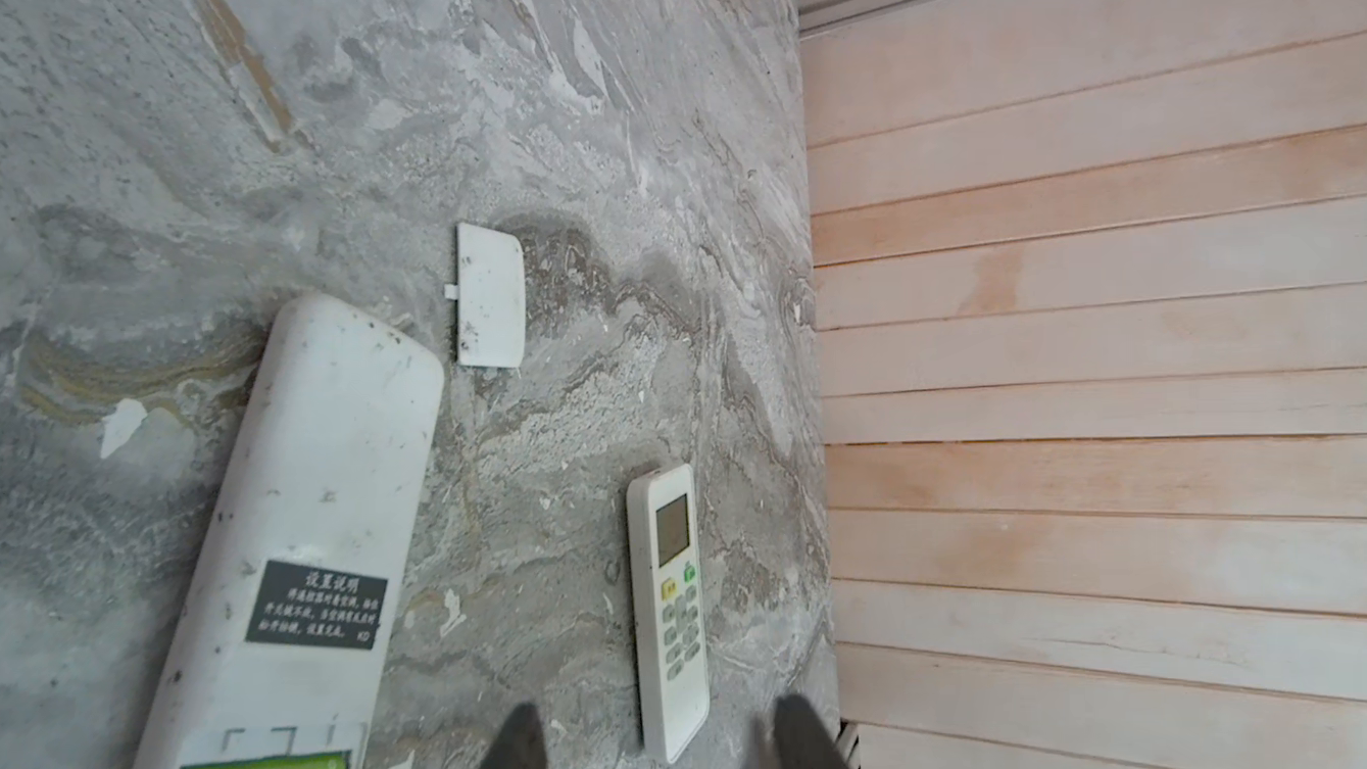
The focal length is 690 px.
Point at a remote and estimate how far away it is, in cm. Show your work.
Position in the image: (311, 523)
Edges: (186, 598), (386, 657)
Span in pixels = √((386 − 186)² + (657 − 598)²) = 209 px
Actual span ≈ 5.3 cm
Distance from the camera = focal length × actual span ÷ span in pixels = 690 × 5.3 ÷ 209 = 17.5 cm
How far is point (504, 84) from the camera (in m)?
0.28
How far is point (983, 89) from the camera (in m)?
0.69
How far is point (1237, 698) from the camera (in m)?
0.60
